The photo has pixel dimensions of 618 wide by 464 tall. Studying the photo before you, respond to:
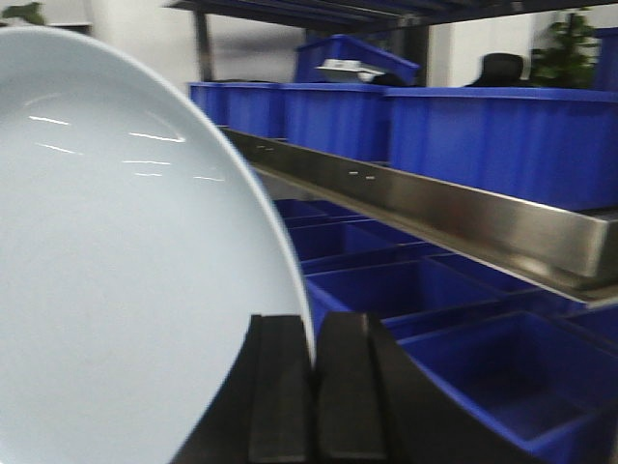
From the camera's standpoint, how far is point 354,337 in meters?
0.105

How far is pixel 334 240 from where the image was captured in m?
2.292

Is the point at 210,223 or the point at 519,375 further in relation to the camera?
the point at 519,375

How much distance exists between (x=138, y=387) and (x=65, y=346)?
0.099ft

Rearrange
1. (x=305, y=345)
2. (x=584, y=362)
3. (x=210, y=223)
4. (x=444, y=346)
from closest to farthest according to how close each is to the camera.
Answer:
1. (x=305, y=345)
2. (x=210, y=223)
3. (x=444, y=346)
4. (x=584, y=362)

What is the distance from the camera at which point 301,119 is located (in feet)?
3.974

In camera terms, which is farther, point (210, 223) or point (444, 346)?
point (444, 346)

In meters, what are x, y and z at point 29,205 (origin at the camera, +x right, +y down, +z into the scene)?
(-0.096, -0.003, 0.167)

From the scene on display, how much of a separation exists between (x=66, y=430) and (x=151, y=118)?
0.359 feet

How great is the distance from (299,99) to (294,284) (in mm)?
1104

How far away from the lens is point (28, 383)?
0.166 meters

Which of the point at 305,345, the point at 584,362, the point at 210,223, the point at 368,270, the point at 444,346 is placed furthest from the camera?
the point at 368,270

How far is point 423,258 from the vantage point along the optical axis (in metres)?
2.025

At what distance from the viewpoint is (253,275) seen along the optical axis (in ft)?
0.485

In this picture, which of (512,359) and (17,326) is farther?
(512,359)

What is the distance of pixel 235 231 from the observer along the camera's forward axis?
0.149m

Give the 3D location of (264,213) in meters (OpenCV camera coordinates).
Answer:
(-0.013, 0.000, 0.140)

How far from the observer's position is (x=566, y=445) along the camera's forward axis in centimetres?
82.1

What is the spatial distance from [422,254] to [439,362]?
1.033m

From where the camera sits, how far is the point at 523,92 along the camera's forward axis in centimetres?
69.6

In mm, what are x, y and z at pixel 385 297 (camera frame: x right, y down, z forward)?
(254, 279, 1603)

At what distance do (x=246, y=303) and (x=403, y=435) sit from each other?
3.42 inches

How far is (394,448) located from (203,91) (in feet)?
6.975
